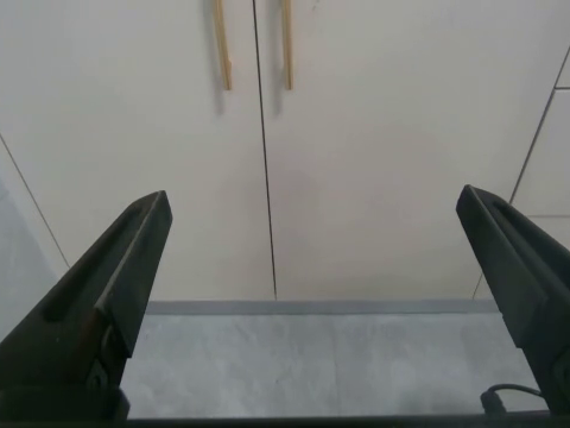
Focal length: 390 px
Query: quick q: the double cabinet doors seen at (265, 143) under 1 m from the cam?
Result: yes
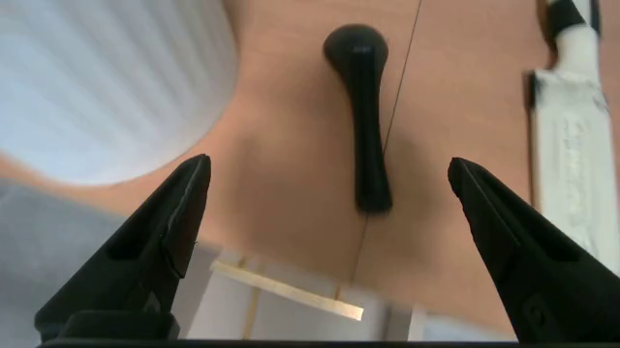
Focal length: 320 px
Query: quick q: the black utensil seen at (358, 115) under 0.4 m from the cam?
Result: yes
